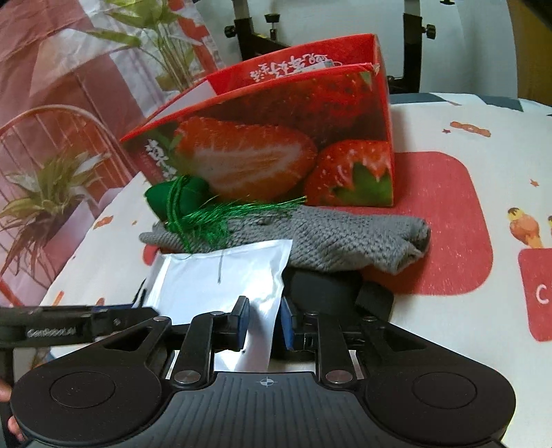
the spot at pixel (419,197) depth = 0.202 meters.
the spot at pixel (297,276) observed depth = 0.172 meters.
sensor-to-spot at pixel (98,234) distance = 0.415 meters.
